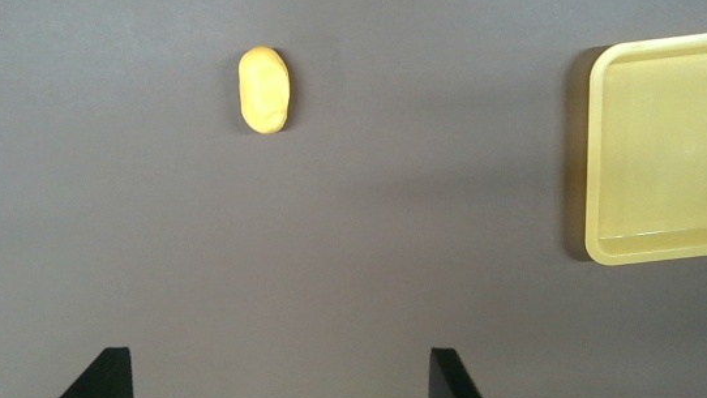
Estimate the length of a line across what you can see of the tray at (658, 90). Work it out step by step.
Real span: about 26.2 cm
Opposite edges: (656, 39), (656, 260)
Apparent span = 260 - 39 = 221 px
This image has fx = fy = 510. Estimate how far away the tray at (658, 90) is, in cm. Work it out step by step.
Distance = focal length * real span / apparent span = 510 * 26.2 / 221 = 60.5 cm
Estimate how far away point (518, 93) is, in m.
0.58
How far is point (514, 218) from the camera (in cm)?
62.0
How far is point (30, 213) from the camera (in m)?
0.62
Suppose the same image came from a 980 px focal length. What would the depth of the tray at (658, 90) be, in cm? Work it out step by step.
Distance = focal length * real span / apparent span = 980 * 26.2 / 221 = 116.2 cm
